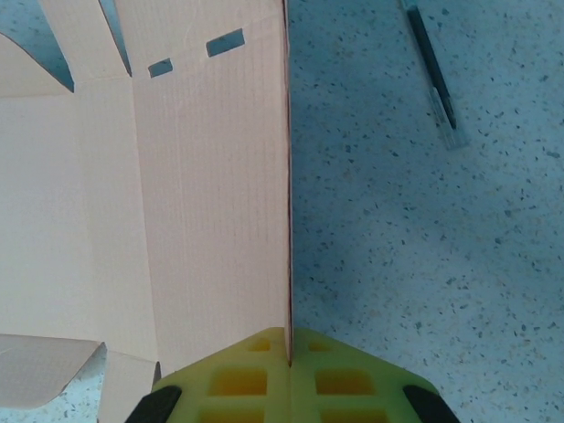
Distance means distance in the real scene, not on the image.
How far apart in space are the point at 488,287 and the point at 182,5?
209 millimetres

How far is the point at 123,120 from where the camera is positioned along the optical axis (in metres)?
0.174

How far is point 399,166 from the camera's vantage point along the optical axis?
0.214 meters

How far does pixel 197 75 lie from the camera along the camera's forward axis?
0.130 m

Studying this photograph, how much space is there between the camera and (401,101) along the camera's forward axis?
0.218 metres

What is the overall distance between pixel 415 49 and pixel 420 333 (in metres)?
0.172

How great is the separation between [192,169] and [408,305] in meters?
0.145

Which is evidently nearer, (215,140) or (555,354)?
(215,140)

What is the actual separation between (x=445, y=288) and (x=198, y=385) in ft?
0.590

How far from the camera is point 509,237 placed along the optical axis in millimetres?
206

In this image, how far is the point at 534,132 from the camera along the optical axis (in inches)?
8.26

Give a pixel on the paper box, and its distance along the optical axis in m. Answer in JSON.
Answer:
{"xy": [211, 201], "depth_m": 0.136}

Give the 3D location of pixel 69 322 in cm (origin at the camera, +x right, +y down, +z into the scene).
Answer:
(-12.5, 6.5, 20.9)

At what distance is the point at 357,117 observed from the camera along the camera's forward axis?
0.219m

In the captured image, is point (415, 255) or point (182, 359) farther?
point (415, 255)

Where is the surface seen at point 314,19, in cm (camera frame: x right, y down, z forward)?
(2.1, -12.2, 22.7)

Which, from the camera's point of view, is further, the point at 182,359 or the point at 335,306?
the point at 335,306

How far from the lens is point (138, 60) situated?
0.513ft
